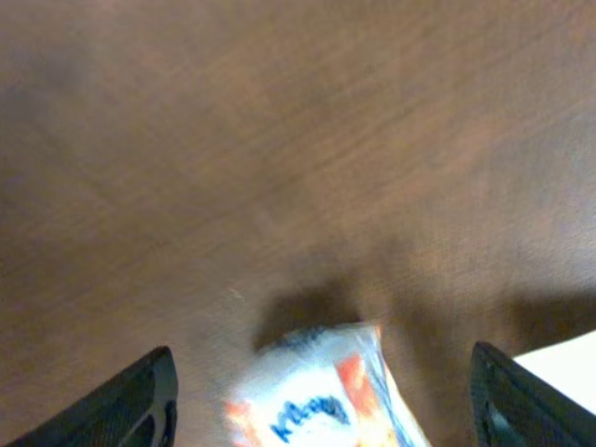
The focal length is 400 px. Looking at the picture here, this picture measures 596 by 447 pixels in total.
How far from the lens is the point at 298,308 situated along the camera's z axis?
0.137 m

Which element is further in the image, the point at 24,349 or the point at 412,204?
the point at 24,349

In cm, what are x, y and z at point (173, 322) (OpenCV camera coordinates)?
(-4.5, 3.5, 14.8)

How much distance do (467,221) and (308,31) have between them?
0.251 feet

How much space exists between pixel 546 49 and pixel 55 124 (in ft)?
0.532

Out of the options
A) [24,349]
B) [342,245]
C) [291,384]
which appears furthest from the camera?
[24,349]

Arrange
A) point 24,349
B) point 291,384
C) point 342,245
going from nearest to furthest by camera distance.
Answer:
point 291,384 < point 342,245 < point 24,349

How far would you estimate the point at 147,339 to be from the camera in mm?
151

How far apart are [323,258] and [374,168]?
0.034 meters

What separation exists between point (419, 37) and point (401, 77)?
12 mm

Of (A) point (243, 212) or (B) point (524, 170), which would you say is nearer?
(B) point (524, 170)

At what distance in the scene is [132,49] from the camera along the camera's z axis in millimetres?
138

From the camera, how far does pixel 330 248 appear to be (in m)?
0.131

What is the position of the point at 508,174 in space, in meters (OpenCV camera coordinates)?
(0.063, -0.015, 0.116)

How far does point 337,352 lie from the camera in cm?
10.6

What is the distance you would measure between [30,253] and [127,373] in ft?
0.344

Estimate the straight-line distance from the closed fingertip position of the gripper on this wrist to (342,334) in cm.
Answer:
1.8

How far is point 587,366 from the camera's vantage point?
9.5cm

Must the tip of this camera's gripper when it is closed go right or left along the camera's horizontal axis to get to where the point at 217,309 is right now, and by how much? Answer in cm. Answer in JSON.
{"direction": "left", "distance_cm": 3.3}

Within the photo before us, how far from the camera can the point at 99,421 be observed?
0.066 metres

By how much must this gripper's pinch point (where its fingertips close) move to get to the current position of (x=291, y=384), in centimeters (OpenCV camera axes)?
(-0.7, 1.0, 1.5)

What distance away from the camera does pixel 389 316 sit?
0.130 meters

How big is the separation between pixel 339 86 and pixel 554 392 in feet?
0.320

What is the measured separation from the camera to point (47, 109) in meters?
0.148

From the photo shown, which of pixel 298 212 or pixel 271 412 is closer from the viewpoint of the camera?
pixel 271 412

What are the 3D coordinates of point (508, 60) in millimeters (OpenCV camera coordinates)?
(61, -47, 112)

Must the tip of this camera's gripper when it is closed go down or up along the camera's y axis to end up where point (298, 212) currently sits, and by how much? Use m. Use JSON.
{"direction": "up", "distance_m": 0.037}
